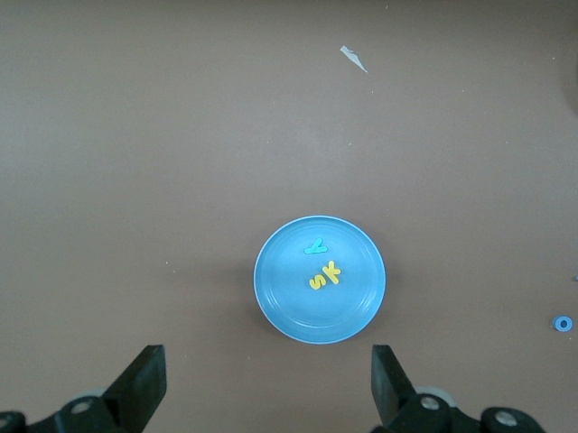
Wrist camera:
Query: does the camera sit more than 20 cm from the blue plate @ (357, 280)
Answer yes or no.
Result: Yes.
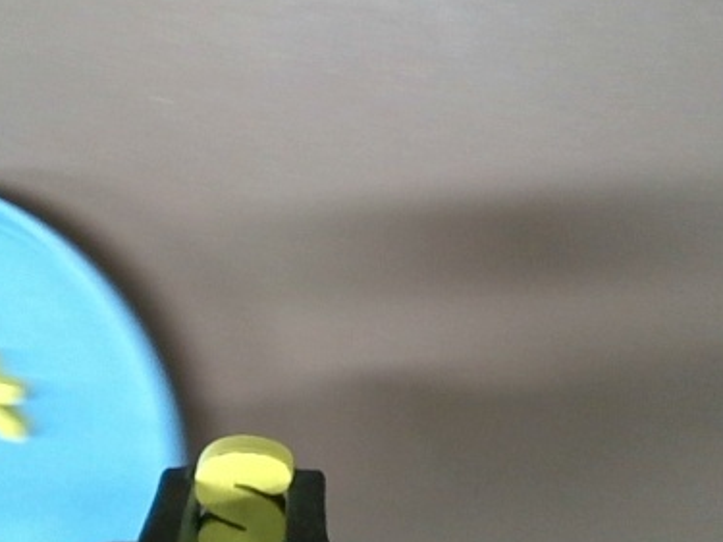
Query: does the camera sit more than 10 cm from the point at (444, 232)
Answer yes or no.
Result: Yes.
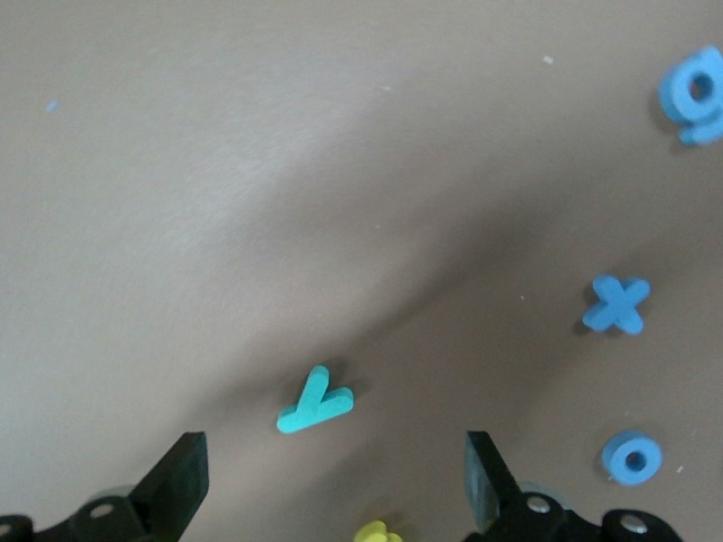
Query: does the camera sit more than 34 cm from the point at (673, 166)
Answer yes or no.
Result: No.
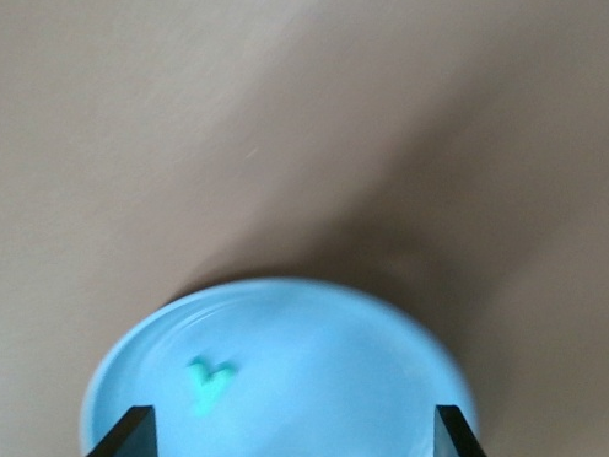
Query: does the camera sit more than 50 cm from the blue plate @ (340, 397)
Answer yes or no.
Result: No.
